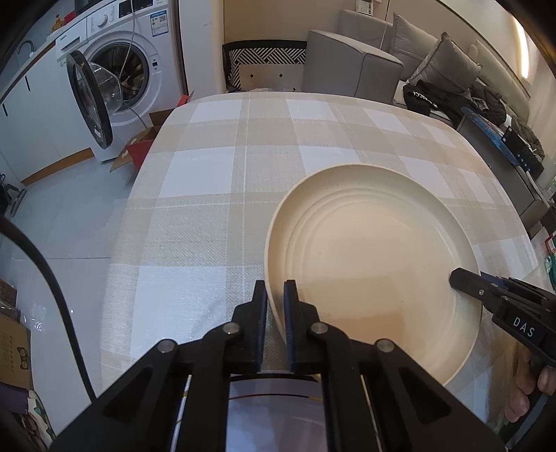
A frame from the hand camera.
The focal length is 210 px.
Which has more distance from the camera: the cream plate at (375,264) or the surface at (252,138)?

The surface at (252,138).

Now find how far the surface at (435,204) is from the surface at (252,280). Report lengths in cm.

19 cm.

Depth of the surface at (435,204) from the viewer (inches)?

7 in.

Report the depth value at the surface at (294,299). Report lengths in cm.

10 cm.

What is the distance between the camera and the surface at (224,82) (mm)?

1008 mm.

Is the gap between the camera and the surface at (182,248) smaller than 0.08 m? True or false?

False.

